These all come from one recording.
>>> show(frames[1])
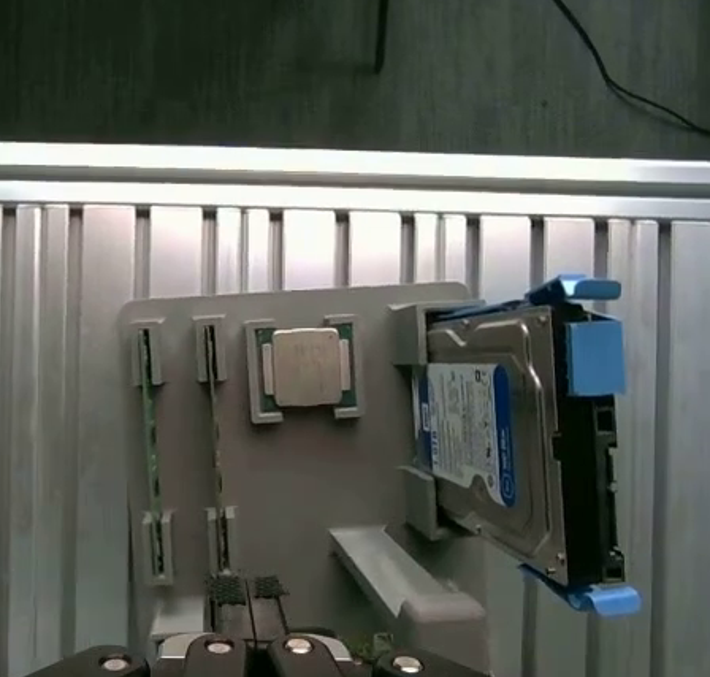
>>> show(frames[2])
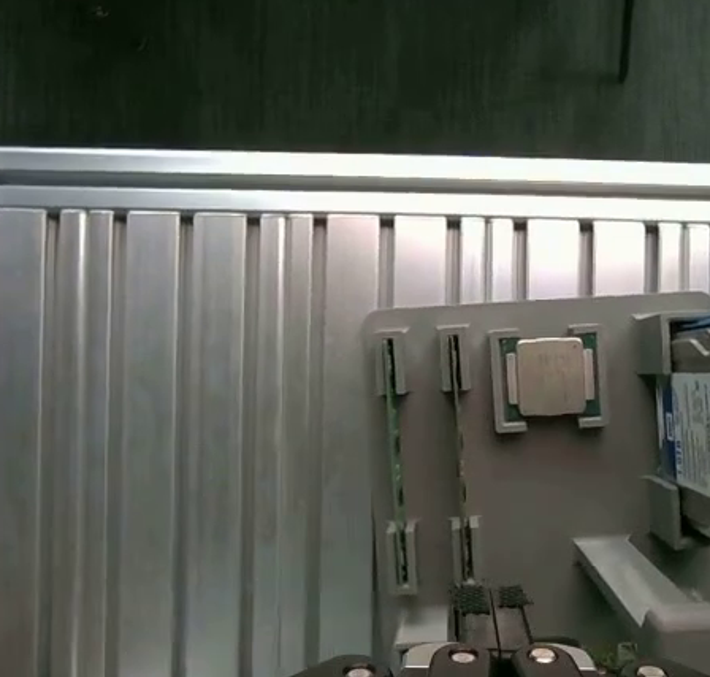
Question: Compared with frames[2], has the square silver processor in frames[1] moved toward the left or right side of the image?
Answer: left

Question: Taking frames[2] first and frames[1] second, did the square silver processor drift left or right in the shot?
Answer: left

